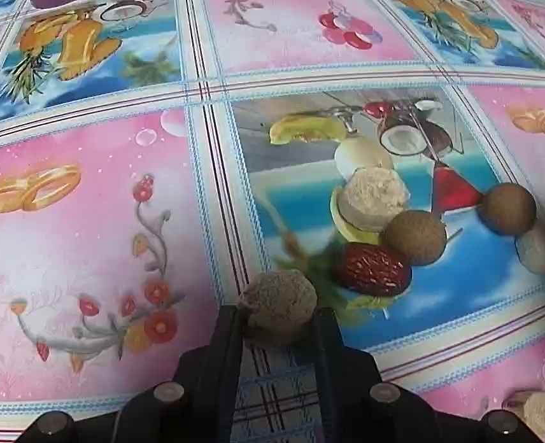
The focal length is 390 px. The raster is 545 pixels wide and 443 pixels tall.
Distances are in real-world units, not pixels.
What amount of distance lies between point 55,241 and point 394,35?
23.3cm

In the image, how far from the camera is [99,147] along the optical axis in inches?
6.59

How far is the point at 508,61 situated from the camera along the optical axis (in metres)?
0.237

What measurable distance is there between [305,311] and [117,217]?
0.086m

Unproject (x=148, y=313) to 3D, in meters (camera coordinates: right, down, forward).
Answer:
(-0.044, 0.033, 0.132)

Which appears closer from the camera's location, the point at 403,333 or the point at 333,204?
the point at 403,333

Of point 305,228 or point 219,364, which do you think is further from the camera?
point 305,228

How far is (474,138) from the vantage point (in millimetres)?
188

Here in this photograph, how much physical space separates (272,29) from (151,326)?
0.187 metres

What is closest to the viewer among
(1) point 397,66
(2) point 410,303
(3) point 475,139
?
(2) point 410,303

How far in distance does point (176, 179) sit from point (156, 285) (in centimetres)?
4.7

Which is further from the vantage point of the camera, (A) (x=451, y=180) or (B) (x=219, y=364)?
(A) (x=451, y=180)

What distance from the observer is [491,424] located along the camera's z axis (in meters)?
0.063

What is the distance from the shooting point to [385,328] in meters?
0.134

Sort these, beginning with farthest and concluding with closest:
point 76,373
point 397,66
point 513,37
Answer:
point 513,37 → point 397,66 → point 76,373

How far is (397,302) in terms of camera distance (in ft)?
0.457

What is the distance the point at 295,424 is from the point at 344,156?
11.4 centimetres

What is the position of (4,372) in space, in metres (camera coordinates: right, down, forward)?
(-0.099, 0.056, 0.113)

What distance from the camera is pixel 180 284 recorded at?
13.8 cm

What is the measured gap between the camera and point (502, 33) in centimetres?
26.2

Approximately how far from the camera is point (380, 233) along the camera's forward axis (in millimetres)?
148

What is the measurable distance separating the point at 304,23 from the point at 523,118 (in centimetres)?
15.3

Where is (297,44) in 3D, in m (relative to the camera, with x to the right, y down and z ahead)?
(0.015, -0.105, 0.216)
